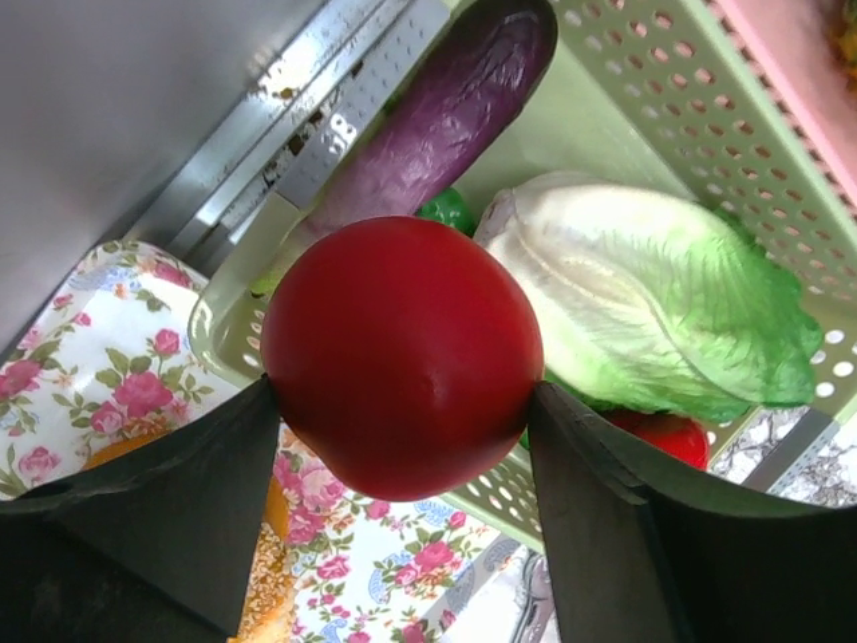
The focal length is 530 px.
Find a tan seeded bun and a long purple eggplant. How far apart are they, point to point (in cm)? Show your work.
Tan seeded bun: pixel (268, 596), depth ≈ 23.1 cm
Long purple eggplant: pixel (449, 114), depth ≈ 20.6 cm
Gap in the image plane ≈ 21.9 cm
Depth gap = 23.1 − 20.6 = 2.5 cm
Straight-line distance = √(gap in the image plane² + depth gap²) = √(21.9² + 2.5²) = 22.0 cm
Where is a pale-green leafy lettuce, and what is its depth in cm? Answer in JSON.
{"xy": [643, 307], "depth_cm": 20.7}
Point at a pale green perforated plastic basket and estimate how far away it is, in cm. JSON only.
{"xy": [676, 93], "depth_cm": 22.7}
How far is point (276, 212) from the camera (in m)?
0.17
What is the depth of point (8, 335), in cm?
21.8
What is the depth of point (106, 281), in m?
0.24
